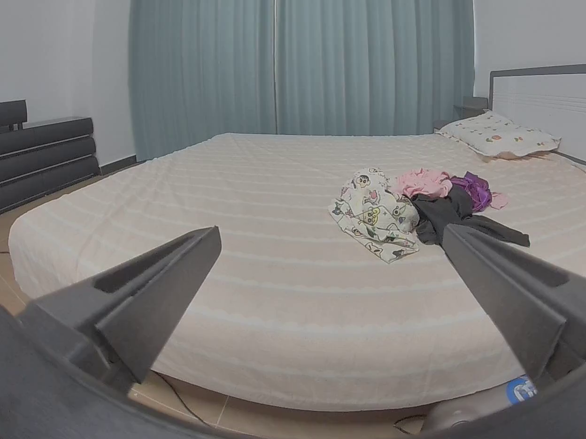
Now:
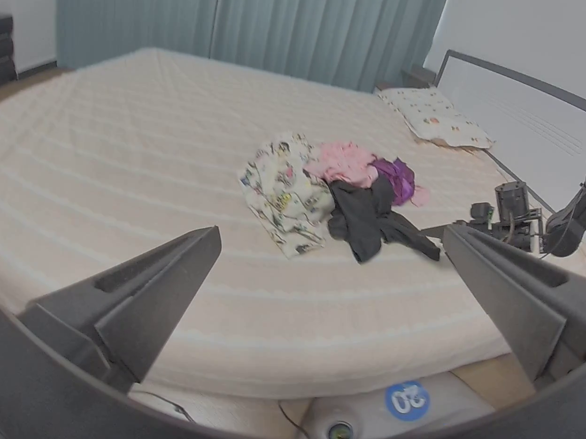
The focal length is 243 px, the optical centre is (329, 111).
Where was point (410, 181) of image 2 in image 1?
[485, 189]
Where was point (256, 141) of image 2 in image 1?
[338, 185]
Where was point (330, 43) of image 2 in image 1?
[382, 99]
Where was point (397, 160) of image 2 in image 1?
[468, 174]
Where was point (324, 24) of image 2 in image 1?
[372, 83]
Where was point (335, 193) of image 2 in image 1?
[417, 205]
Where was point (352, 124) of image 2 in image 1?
[420, 160]
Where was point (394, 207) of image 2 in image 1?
[476, 212]
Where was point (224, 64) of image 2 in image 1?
[292, 136]
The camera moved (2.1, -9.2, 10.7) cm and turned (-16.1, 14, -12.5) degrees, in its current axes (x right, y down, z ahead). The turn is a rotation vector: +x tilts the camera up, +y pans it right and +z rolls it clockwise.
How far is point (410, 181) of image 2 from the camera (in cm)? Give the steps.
Same point in image 1: (485, 189)
Lens distortion: too large to triangulate
Depth by eye ≈ 68.0 cm
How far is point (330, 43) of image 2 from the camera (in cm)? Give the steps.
Same point in image 1: (382, 99)
Lens distortion: small
Without the rotation = (382, 99) rotated by (16.1, -14, 12.5) degrees = (332, 35)
Parallax in y = 35 − 43 = -8 px, too small to triangulate
Depth by eye ≈ 183.6 cm
